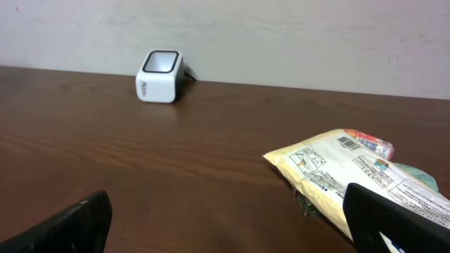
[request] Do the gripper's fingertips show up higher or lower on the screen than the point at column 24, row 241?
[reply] higher
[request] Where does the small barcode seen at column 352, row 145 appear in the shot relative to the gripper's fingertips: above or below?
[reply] above
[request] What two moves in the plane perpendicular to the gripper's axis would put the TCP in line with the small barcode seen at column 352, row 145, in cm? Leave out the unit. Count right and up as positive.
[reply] (16.8, -7.5)
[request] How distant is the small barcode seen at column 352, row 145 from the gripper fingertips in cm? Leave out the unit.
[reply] 26.4
